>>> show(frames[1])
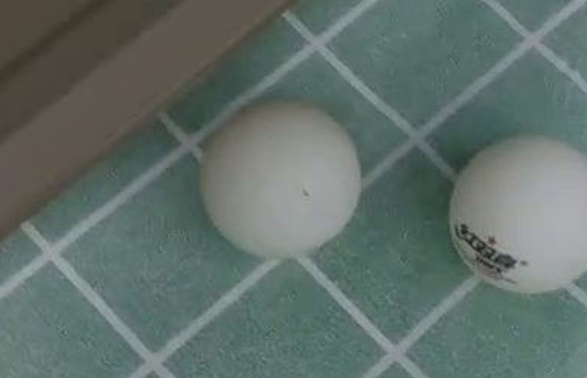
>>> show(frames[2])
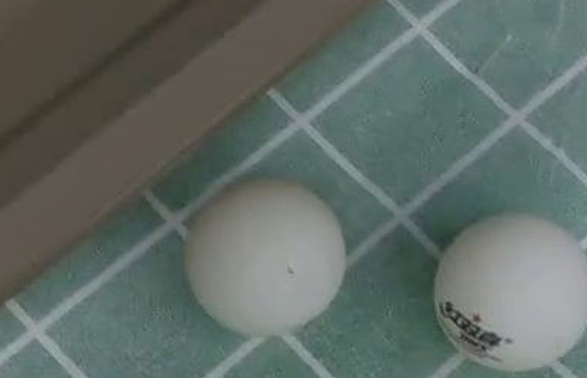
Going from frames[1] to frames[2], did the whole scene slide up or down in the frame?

Down

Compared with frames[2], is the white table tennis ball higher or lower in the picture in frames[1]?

Higher

